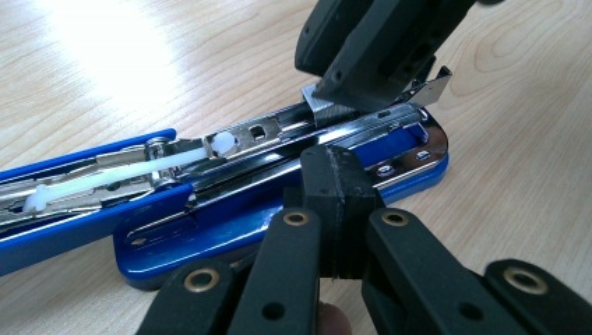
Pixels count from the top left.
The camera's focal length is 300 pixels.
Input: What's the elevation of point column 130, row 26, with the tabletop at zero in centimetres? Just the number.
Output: 0.0
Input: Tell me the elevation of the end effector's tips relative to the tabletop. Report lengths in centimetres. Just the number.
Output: 1.5
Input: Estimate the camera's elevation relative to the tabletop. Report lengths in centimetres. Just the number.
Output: 10.9
